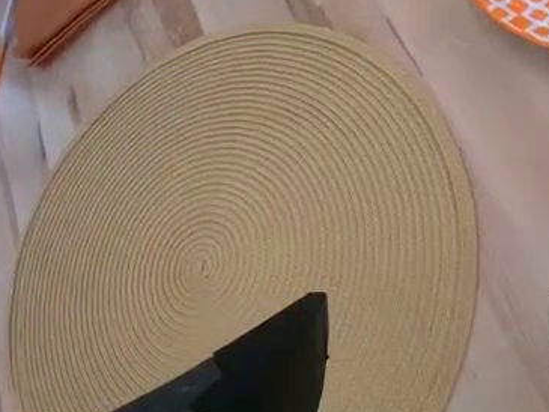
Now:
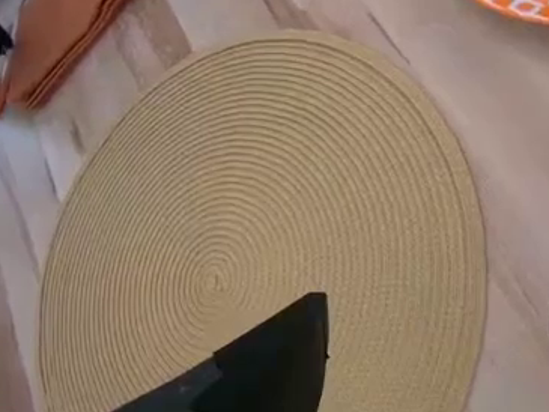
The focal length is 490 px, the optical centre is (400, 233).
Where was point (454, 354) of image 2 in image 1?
[436, 365]
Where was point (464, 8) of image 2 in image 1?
[481, 25]
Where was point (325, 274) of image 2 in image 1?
[314, 272]
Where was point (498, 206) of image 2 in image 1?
[494, 224]
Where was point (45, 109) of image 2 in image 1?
[44, 73]
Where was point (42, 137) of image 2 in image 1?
[38, 101]
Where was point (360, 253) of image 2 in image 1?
[352, 255]
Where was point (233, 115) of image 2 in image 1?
[238, 102]
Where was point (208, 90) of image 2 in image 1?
[214, 75]
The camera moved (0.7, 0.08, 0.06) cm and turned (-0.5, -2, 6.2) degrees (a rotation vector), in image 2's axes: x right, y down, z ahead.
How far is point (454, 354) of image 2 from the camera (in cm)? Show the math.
Same point in image 1: (436, 365)
Lens distortion: small
Corrected for the turn = (436, 365) rotated by (0.5, 2, -6.2) degrees = (467, 355)
Disparity in x = 467 - 454 = 13 px
Pixels from centre = 467 - 400 = 67 px
Depth = (focal length * move right - pixels from centre * move ahead) / disparity = (490 * 0.7 - 67 * 0.06) / 13 = (343 - 4.02) / 13 = 338.98 / 13 = 26.1 cm
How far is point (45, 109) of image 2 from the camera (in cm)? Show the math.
Same point in image 1: (44, 73)
Lens distortion: too large to triangulate
Depth: about 46.1 cm
